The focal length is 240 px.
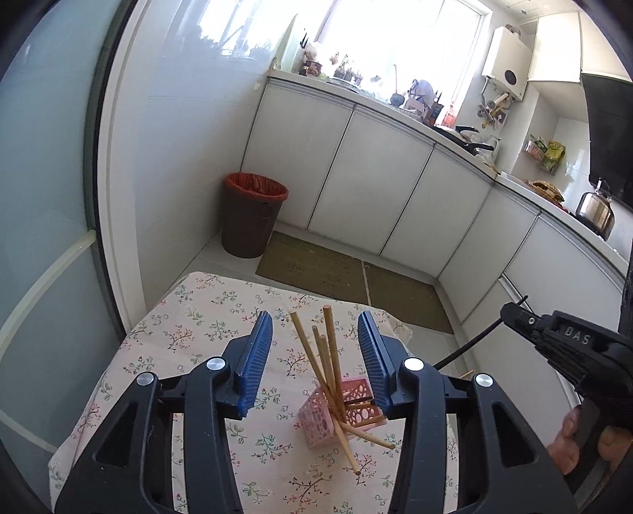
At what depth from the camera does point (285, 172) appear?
1071mm

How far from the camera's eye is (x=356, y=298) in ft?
3.420

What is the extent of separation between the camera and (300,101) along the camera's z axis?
88.8 cm

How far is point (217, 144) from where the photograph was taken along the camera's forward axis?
0.709 m

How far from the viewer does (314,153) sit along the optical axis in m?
1.013

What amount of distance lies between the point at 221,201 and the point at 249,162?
0.232 m

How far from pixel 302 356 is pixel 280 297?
0.468ft

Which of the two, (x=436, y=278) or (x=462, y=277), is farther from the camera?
(x=436, y=278)

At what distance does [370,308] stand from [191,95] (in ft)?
2.208

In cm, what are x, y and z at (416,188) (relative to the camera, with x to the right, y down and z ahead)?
(47.1, -33.3, 105.6)

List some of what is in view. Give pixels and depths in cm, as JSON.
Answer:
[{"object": "perforated pink basket", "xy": [317, 415], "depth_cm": 26.4}]

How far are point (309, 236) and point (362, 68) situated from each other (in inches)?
47.68

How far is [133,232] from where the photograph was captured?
0.285 m

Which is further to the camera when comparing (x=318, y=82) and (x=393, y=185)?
(x=393, y=185)

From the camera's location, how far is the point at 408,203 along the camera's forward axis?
3.607 feet

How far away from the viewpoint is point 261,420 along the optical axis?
0.289 meters

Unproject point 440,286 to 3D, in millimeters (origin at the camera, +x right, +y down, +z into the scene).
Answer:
(725, 162, 1297)

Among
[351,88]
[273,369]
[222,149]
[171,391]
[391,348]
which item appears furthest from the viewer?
[351,88]
